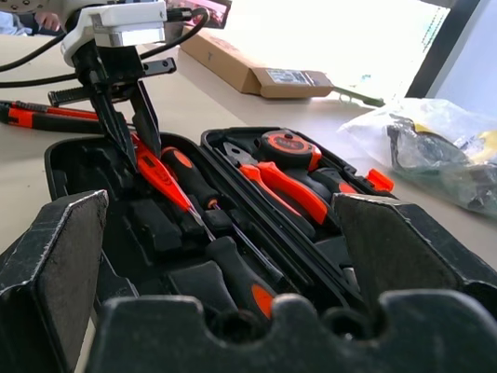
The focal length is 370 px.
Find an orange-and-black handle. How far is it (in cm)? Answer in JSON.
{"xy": [253, 296], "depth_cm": 22.2}
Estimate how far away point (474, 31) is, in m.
0.877
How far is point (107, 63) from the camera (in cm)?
29.7
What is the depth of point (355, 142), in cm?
54.9
